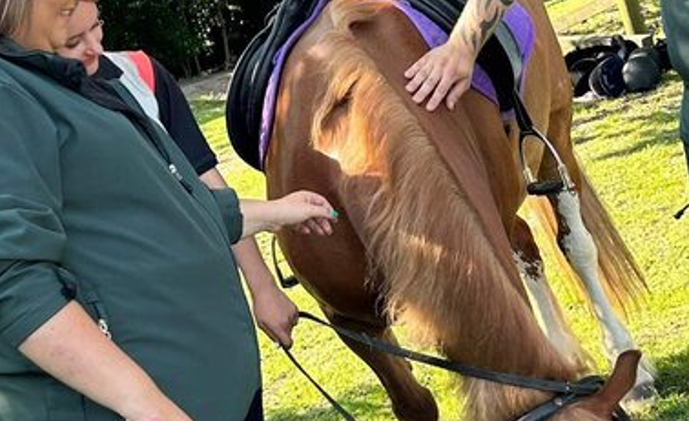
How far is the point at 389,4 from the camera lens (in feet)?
11.0

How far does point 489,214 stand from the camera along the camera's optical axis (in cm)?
281

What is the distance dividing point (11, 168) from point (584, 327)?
3576mm

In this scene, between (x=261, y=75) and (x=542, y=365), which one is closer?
(x=542, y=365)

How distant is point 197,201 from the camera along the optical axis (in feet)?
6.85

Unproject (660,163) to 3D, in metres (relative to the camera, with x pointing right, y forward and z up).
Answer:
(1.91, 6.49, 0.29)

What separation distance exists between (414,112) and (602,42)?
20.7 feet

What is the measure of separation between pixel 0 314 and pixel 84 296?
152mm

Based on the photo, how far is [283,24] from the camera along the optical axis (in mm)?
3352

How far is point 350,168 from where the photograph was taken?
2.78 metres

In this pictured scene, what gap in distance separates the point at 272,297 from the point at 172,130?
518 millimetres

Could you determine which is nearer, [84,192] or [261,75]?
[84,192]

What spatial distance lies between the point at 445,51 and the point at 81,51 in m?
1.23

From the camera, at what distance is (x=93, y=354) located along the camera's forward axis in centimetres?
171

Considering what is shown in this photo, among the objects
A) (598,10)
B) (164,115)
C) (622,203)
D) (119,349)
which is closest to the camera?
(119,349)

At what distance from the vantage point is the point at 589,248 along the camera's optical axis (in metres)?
4.33

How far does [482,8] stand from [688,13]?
72 cm

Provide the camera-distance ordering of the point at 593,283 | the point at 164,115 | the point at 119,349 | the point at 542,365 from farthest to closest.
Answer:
the point at 593,283 → the point at 164,115 → the point at 542,365 → the point at 119,349

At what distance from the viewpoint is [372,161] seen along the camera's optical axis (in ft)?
8.95

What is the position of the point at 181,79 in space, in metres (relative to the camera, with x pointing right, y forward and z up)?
(-3.04, 20.96, 2.45)

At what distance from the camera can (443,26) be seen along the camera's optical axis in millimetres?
3345

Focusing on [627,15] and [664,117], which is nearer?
[664,117]

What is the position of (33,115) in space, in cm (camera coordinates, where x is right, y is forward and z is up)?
(-49, 177, 15)
